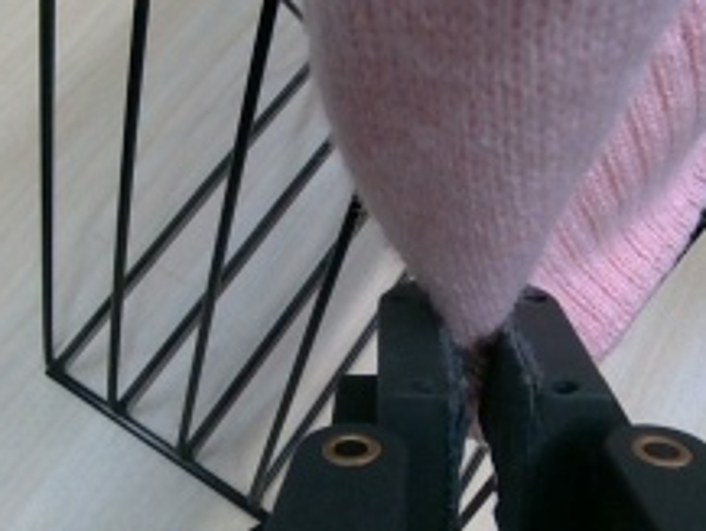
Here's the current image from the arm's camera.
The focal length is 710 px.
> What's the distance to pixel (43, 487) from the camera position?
10 inches
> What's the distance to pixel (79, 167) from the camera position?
13 inches
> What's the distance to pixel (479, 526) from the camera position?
10 inches
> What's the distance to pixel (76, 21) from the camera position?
14 inches
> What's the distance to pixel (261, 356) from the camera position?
11 inches
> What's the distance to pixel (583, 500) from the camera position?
3 inches
